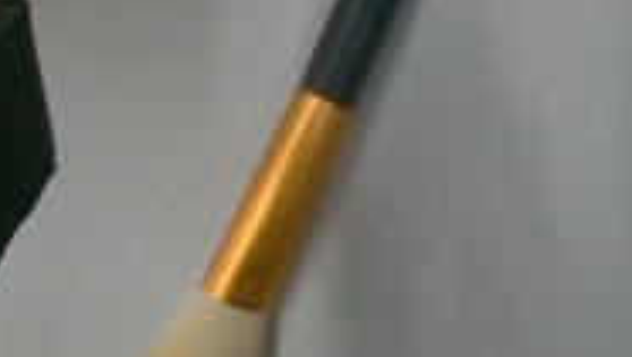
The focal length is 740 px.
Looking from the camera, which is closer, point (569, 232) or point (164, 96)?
point (569, 232)

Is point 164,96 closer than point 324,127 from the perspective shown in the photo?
No

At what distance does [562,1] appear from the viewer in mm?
148

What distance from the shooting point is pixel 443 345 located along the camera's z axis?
0.15 metres

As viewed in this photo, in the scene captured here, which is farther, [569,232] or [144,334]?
[144,334]

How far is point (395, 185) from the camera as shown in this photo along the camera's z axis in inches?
6.19

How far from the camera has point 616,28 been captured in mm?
145

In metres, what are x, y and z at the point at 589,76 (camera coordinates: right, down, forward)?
(0.055, -0.021, 0.147)

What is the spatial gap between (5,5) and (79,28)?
0.10m

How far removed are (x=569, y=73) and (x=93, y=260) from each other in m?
0.12

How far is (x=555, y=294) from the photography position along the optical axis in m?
0.15

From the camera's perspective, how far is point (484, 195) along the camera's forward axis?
15.2 cm

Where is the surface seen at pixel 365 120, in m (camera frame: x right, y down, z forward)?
(0.011, -0.013, 0.159)

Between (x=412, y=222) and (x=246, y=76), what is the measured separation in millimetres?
50

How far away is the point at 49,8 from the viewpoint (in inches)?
7.17

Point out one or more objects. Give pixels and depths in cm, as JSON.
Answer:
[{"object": "makeup brush", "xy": [338, 100], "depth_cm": 15.2}]

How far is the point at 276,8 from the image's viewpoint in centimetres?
16.6

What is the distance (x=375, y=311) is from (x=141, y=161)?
0.06 m
